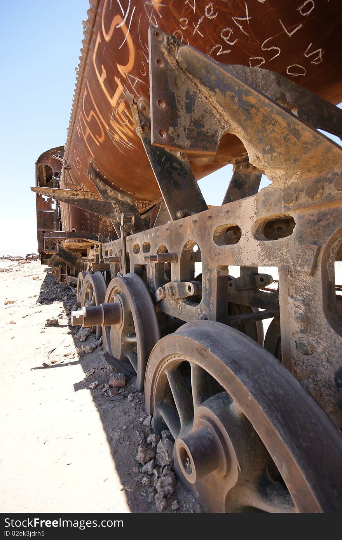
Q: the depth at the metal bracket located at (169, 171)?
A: 175.5 centimetres.
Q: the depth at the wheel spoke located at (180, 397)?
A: 142.6 centimetres.
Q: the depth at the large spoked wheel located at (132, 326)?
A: 221.1 centimetres.
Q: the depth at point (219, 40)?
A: 136.2 centimetres.
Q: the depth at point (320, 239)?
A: 94.6 centimetres.
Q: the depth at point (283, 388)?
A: 93.6 centimetres.
